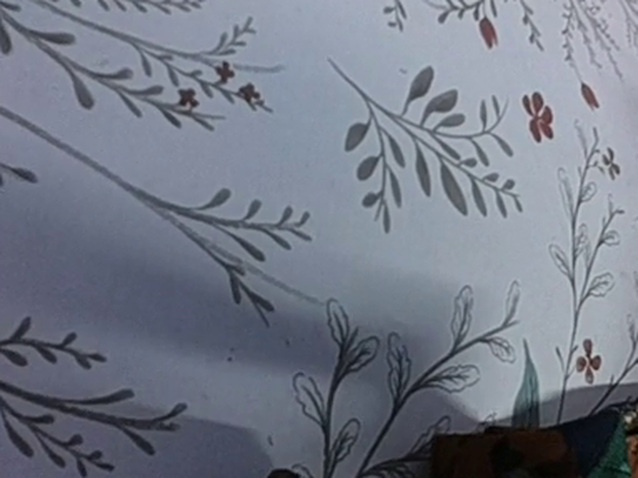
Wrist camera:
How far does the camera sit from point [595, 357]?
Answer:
164 millimetres
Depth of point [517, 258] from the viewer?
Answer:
149 millimetres
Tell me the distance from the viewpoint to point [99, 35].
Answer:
96 millimetres
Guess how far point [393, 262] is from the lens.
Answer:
125 millimetres
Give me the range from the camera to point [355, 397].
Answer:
114 millimetres
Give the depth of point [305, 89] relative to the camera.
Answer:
120 millimetres
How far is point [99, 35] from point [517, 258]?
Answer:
117 millimetres
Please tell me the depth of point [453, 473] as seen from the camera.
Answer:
109 millimetres
